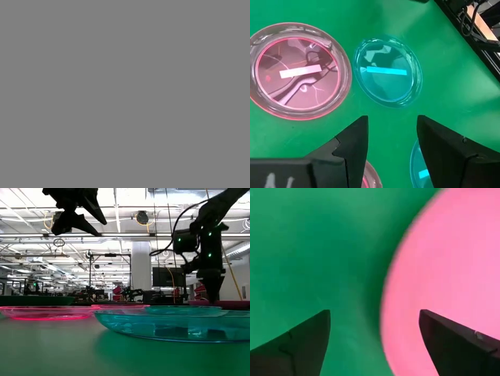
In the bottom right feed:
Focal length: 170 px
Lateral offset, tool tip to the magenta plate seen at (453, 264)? right by 6.4 cm
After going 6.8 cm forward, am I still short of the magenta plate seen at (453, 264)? nope
